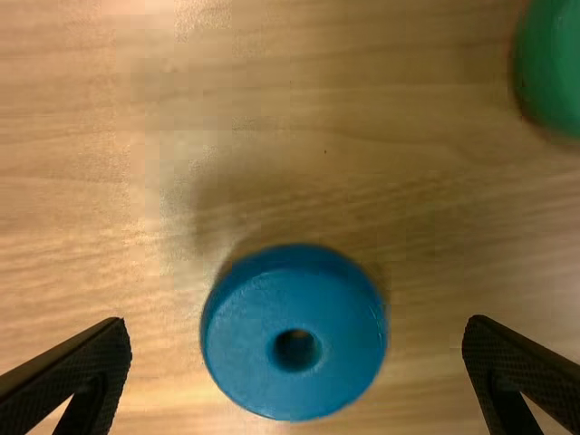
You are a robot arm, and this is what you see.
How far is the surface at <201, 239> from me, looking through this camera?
12.8 cm
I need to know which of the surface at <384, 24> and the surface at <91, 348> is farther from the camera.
The surface at <384, 24>
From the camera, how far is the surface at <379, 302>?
12.8 cm
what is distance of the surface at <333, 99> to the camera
11.5 cm
